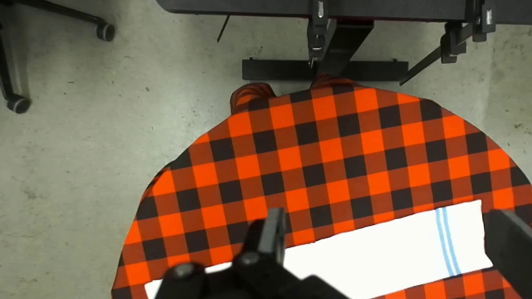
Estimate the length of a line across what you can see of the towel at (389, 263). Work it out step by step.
Physical size ~ 14.4 cm
Opposite edges: (379, 223), (397, 291)
Size in the image = sqrt((397 - 379)**2 + (291 - 223)**2) = 70 px
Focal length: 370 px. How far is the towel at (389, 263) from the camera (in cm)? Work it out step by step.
Depth = focal length * physical size / size in the image = 370 * 14.4 / 70 = 76.1 cm
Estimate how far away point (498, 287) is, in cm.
75.1
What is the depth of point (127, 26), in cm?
140.6
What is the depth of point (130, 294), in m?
0.726
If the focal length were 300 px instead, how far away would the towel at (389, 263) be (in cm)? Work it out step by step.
Depth = focal length * physical size / size in the image = 300 * 14.4 / 70 = 61.7 cm
